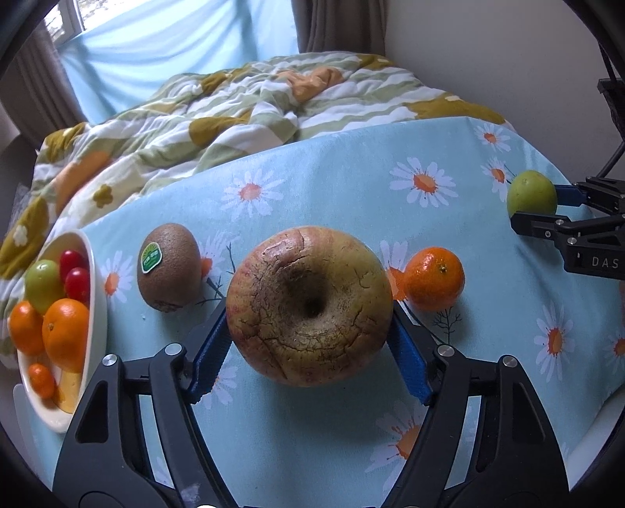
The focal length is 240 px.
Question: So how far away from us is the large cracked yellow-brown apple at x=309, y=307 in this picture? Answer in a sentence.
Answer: I'd estimate 3.4 inches.

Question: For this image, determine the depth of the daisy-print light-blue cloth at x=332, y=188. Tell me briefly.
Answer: 7.4 inches.

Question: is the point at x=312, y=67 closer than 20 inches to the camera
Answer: No.

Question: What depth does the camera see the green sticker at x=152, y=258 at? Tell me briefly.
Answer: Depth: 4.9 inches.

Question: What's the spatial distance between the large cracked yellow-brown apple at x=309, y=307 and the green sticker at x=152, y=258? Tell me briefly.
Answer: 4.1 inches or so.

